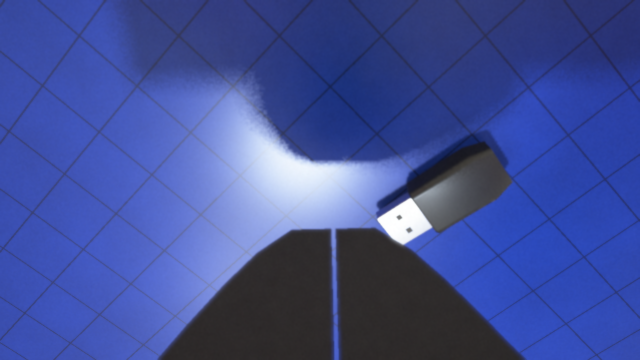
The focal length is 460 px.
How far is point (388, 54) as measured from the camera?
0.401ft

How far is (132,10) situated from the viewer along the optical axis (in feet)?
0.393

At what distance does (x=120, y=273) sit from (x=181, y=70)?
74mm

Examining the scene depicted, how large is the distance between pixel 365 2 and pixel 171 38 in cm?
5.2

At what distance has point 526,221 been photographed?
14.1 cm

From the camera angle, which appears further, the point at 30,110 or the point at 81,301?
the point at 81,301

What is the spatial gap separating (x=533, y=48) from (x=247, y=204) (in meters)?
0.092

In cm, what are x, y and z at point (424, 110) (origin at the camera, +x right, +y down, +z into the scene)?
(2.9, -1.9, 12.8)

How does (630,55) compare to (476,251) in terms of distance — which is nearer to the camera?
(630,55)

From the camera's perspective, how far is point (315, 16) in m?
0.119

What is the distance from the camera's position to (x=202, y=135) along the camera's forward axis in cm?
13.3

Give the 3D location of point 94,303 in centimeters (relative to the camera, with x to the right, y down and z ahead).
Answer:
(-7.9, 4.3, 16.0)

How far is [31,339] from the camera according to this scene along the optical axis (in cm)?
16.7

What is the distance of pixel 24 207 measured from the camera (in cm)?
14.5

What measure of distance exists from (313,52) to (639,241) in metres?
0.116

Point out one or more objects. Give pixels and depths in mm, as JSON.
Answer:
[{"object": "plug", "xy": [446, 193], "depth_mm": 127}]

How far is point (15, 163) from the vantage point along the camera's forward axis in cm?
13.9
